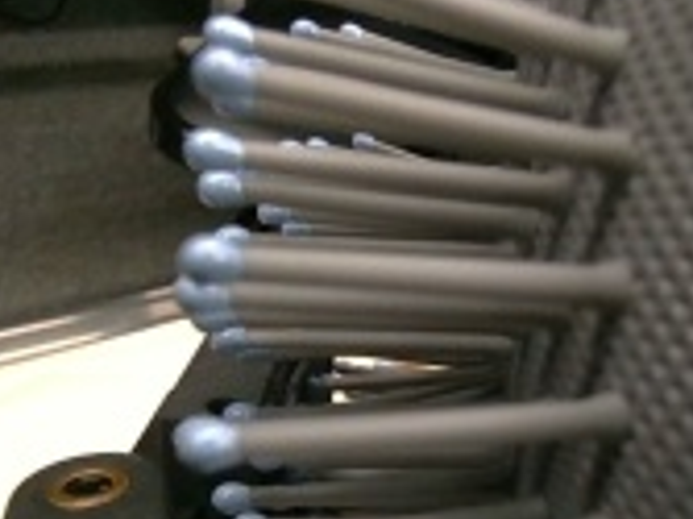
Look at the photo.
[request] How far is the surface at <93, 126> from where the picture was taken?
[reply] 1652mm
[request] Depth to the surface at <558, 384>, please.
[reply] 71mm
[request] In this picture, how far from the camera is the surface at <358, 346>?
[reply] 74mm
[request] Which is more close to camera, the surface at <412, 325> or the surface at <47, 259>?
[reply] The surface at <412, 325>
[request] Could you work out the distance between the surface at <545, 184> and the surface at <47, 259>?
[reply] 1368mm
